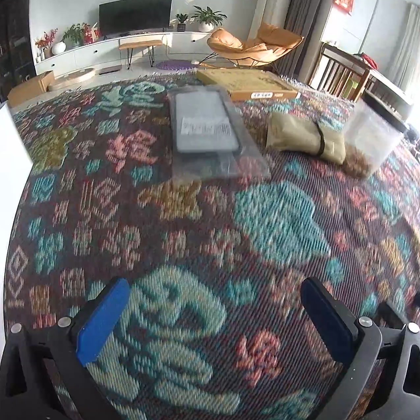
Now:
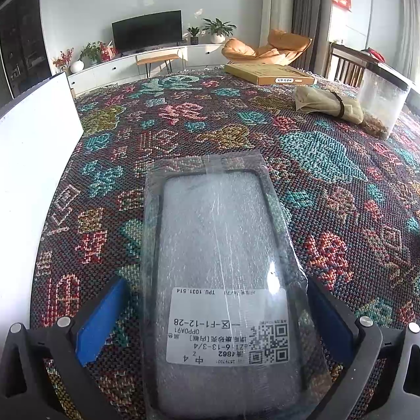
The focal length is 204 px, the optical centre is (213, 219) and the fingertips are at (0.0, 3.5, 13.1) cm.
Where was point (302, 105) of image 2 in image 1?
[274, 140]
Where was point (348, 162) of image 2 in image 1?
[312, 228]
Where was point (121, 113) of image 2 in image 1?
[70, 141]
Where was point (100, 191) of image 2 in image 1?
[44, 267]
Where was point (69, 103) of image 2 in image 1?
[13, 141]
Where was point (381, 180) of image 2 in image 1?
[348, 249]
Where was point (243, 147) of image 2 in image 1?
[189, 216]
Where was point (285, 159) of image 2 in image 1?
[235, 234]
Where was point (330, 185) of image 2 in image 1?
[281, 270]
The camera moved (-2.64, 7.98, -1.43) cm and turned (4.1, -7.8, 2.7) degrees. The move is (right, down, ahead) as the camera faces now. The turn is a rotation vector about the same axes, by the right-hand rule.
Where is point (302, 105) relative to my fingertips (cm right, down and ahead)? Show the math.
In image 1: (274, 140)
Lens distortion: too large to triangulate
Depth by eye ≈ 23.7 cm
Right of the camera ≈ 12.7 cm
Down from the camera ≈ -16.4 cm
Offset = (right, down, depth) - fingertips = (12.7, -16.4, 23.7) - (0.0, 3.5, 13.1) = (12.7, -19.9, 10.6) cm
If I closed now, would that point be between the fingertips? no
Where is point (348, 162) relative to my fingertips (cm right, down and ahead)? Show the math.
In image 1: (312, 228)
Lens distortion: too large to triangulate
Depth by eye ≈ 18.3 cm
Right of the camera ≈ 14.9 cm
Down from the camera ≈ -6.4 cm
Offset = (right, down, depth) - fingertips = (14.9, -6.4, 18.3) - (0.0, 3.5, 13.1) = (14.9, -9.9, 5.2) cm
If I closed now, would that point be between the fingertips? no
